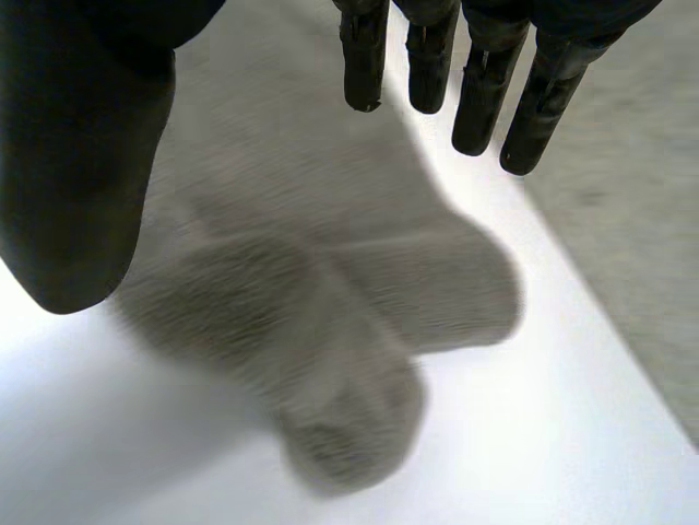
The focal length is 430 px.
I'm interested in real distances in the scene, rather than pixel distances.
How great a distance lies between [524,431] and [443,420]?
102mm

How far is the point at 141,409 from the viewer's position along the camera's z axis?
0.312m

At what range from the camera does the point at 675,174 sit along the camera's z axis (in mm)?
522

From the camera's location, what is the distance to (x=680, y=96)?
1.664 feet

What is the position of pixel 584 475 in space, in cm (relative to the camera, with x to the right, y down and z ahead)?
(25.7, 23.3, 45.9)

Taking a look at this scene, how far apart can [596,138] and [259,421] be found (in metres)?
0.550

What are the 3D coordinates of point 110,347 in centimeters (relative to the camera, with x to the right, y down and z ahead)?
(-17.5, 6.6, 31.9)

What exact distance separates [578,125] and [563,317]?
0.264 metres

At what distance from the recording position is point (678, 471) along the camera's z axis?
0.515 m

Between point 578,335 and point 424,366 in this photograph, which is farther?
point 578,335

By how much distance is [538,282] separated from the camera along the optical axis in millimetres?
571

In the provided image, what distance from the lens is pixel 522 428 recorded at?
1.497 feet

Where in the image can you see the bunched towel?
(329,329)

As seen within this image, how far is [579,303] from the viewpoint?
0.584 meters

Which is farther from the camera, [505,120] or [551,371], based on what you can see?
[505,120]

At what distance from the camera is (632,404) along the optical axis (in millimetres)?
538

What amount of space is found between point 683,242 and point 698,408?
212 millimetres

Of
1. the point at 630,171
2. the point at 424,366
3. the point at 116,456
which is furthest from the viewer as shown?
the point at 630,171
